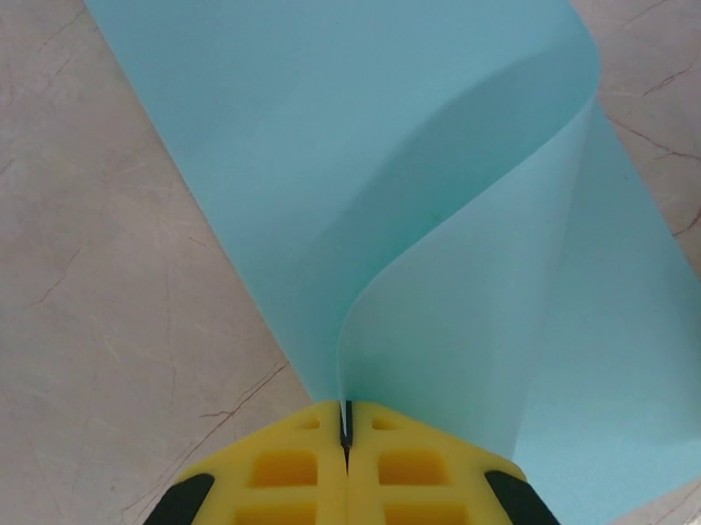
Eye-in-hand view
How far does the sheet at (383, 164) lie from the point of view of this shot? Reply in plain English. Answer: The sheet at (383, 164) sits about 10.2 cm away.
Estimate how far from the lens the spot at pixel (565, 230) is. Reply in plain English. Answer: Around 10.3 cm.
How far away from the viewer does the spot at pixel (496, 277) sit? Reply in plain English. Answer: The depth is 10.3 cm.
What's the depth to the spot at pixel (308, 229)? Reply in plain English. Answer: About 10.3 cm from the camera.
